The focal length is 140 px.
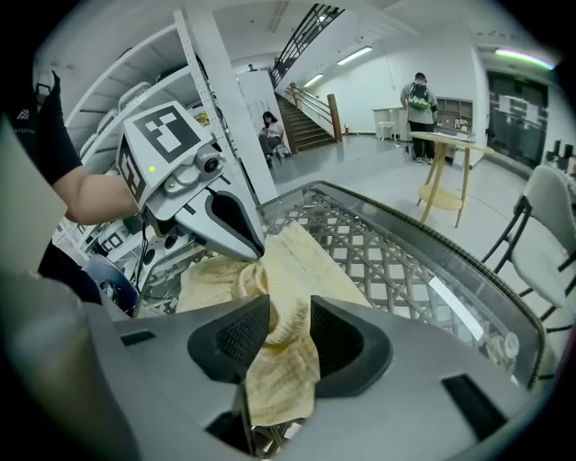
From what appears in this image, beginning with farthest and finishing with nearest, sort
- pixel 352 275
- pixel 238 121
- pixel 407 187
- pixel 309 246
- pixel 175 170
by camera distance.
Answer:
pixel 407 187
pixel 238 121
pixel 309 246
pixel 352 275
pixel 175 170

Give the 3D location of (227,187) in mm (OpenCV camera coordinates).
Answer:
(-79, -54, 159)

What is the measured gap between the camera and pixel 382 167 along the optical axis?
1809mm

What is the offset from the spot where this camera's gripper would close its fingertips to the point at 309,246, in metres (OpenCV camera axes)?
(0.037, -0.028, 0.104)

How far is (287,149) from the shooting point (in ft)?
9.548

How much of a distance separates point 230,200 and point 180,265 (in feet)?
0.994

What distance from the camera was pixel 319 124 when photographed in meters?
3.434

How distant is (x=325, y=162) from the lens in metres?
2.355

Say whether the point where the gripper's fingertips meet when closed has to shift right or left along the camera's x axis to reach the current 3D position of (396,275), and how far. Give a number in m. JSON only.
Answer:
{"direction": "right", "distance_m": 0.151}

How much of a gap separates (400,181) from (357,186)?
0.638 metres

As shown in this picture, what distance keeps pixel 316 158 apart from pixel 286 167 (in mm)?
659

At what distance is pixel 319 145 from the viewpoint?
3176mm

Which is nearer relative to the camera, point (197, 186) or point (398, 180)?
point (197, 186)

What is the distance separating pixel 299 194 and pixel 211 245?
1.032 ft

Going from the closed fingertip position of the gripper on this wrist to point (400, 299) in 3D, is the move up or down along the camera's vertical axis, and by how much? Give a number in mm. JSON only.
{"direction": "down", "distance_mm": 31}

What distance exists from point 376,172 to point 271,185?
1.593 metres

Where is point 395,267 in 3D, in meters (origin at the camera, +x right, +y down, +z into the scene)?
(0.148, 0.053, 0.159)

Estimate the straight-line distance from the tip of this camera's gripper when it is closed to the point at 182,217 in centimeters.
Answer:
11.7

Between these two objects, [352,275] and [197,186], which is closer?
[197,186]

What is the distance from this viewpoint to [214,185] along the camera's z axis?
0.481ft

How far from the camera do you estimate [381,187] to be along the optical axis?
1.470 metres

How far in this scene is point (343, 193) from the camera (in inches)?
13.34

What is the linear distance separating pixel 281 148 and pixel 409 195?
2.657 metres

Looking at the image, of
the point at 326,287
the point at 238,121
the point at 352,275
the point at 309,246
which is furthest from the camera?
the point at 238,121

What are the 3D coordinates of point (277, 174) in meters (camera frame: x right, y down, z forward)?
(-0.224, -1.029, 2.394)

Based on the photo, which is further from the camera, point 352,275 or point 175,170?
point 352,275

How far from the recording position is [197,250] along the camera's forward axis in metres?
0.339
